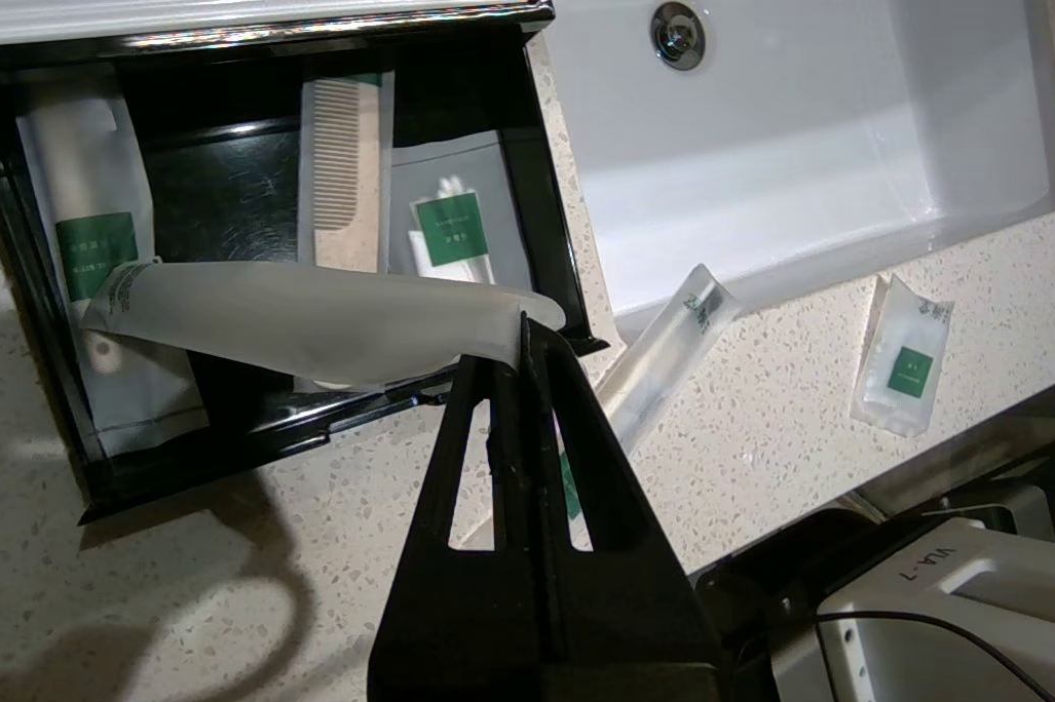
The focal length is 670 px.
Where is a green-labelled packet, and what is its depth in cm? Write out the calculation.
Location: (95, 251)
Opposite edges: (91, 216), (104, 281)
Size in the image = sqrt((104 - 91)^2 + (281 - 216)^2) = 66 px
Real size: about 2.4 cm
Depth = focal length * real size / size in the image = 670 * 2.4 / 66 = 24.4 cm
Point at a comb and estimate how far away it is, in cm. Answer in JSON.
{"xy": [341, 170], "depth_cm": 28.1}
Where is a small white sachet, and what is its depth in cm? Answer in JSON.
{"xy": [902, 360], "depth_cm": 42.7}
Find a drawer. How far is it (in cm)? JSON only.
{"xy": [22, 267], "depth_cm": 22.1}
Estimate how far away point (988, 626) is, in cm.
45.5
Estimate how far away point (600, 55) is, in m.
0.523
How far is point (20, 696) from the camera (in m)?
0.249
